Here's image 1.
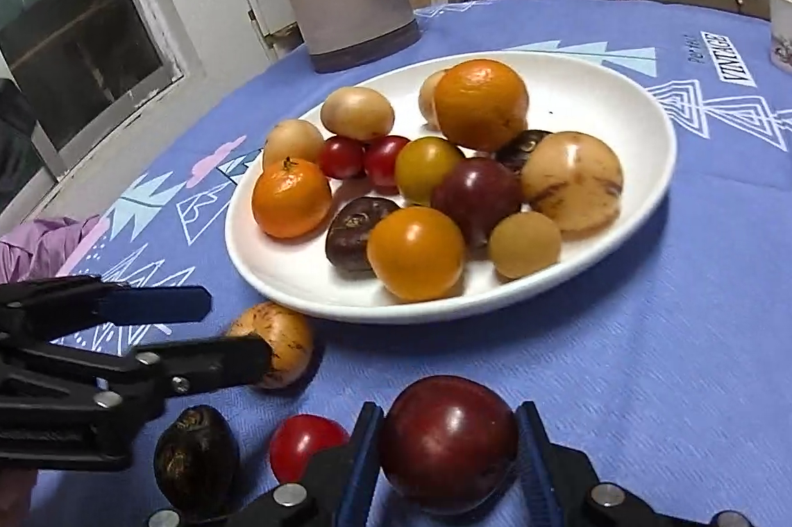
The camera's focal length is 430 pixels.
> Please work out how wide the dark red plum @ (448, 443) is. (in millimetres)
approximately 37 mm
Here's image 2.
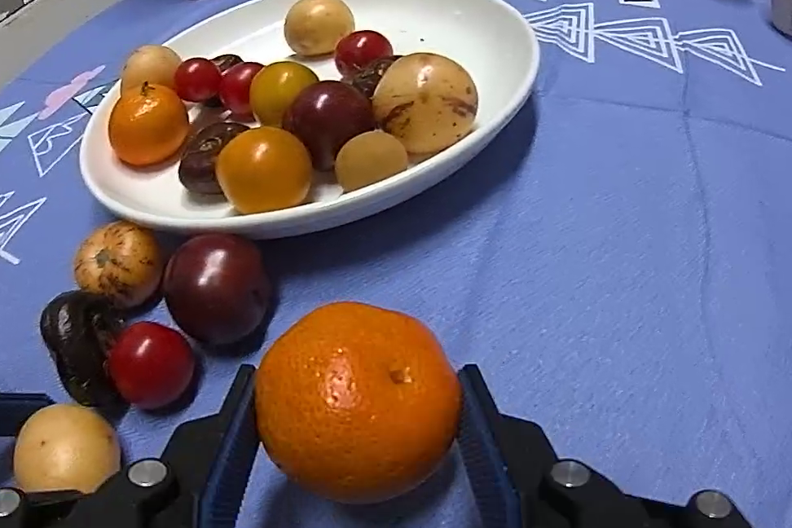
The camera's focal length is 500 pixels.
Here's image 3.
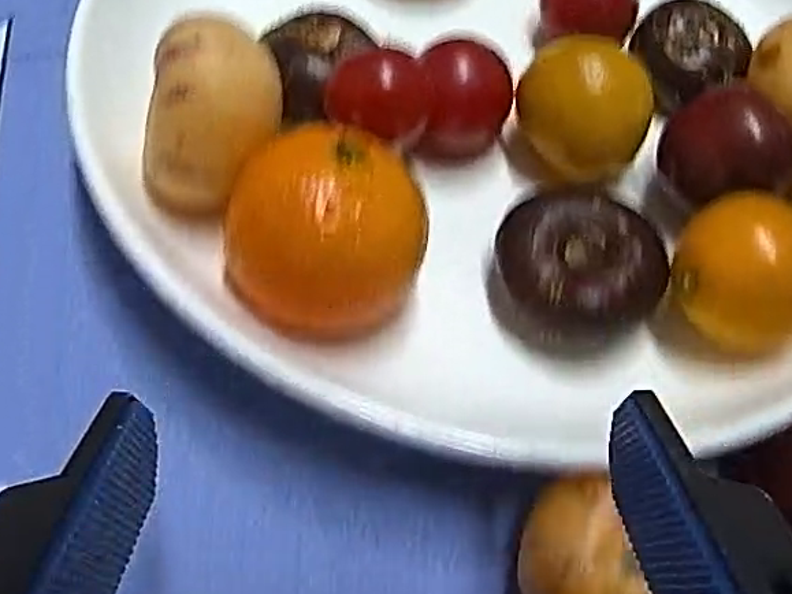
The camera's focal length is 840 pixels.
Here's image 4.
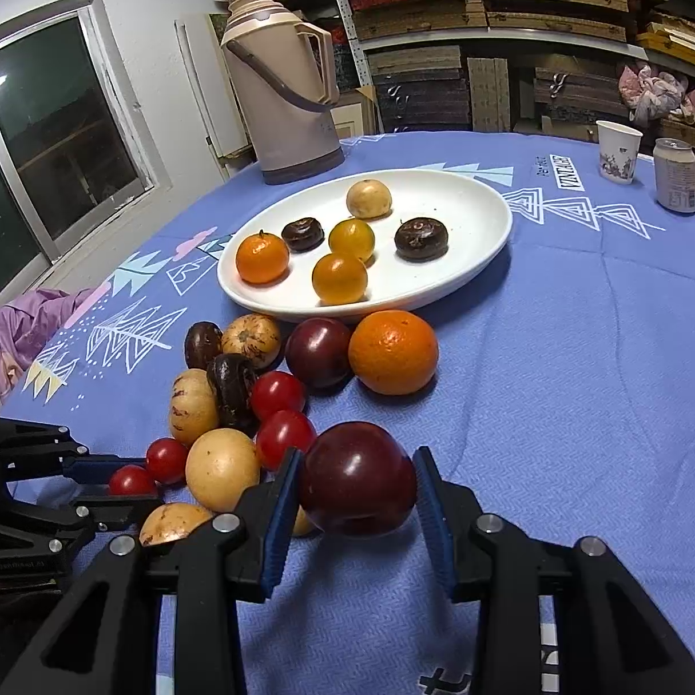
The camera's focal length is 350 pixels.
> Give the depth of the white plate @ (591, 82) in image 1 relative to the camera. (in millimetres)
approximately 246 mm
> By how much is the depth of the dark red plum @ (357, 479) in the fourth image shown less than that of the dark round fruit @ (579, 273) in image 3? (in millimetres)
92 mm
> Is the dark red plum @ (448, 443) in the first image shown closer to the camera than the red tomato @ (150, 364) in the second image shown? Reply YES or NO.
YES
